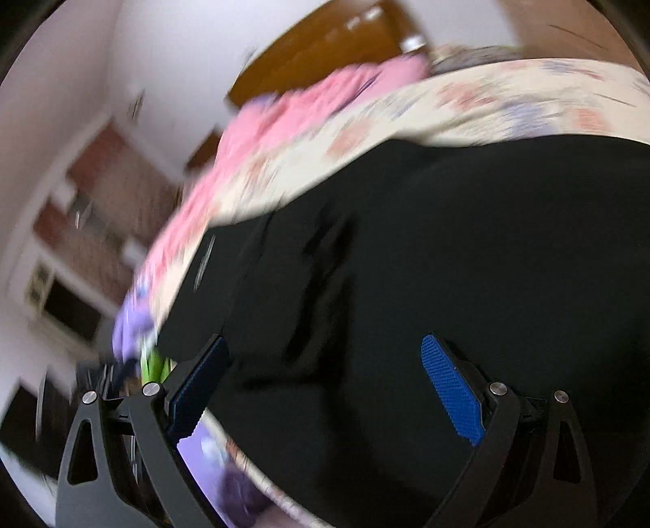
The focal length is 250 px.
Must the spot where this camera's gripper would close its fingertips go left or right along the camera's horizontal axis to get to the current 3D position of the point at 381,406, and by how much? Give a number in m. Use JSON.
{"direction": "right", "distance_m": 0.031}

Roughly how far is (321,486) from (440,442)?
0.084 metres

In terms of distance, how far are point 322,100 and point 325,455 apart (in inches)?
48.84

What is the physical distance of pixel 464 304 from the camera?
0.425 ft

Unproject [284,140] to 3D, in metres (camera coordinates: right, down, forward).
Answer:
(-0.175, -0.524, 0.903)

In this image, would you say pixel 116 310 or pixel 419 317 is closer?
pixel 419 317

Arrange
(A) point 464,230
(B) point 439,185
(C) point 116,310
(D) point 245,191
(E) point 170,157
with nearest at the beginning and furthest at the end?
(A) point 464,230
(B) point 439,185
(D) point 245,191
(C) point 116,310
(E) point 170,157

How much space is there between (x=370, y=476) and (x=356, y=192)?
0.232m

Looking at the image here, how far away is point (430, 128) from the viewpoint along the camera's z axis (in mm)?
255

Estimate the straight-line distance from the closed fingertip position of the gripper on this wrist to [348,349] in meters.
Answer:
0.043

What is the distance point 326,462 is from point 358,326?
99mm

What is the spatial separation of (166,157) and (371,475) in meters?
4.512

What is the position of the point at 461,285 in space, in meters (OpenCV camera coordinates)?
(0.080, 0.009, 0.135)

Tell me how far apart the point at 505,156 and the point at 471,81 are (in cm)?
24.2

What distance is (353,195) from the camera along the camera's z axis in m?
0.234

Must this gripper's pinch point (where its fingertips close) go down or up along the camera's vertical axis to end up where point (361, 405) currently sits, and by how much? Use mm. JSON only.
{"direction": "down", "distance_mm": 48}

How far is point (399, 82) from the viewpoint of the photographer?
2.638ft

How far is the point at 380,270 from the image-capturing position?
179 millimetres

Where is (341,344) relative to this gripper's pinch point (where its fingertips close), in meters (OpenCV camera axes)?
(0.009, 0.015, 0.041)

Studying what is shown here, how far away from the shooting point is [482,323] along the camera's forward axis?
0.118 m

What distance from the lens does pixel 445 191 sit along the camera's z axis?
0.166 metres

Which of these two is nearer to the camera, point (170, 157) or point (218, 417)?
point (218, 417)

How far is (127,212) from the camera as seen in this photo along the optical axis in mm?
2949

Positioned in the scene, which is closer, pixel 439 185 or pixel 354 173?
pixel 439 185

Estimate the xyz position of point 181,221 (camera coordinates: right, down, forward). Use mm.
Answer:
(-782, -262, 1165)

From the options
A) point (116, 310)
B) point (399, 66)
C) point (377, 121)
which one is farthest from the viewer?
point (116, 310)

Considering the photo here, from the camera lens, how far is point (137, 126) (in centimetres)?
260.8
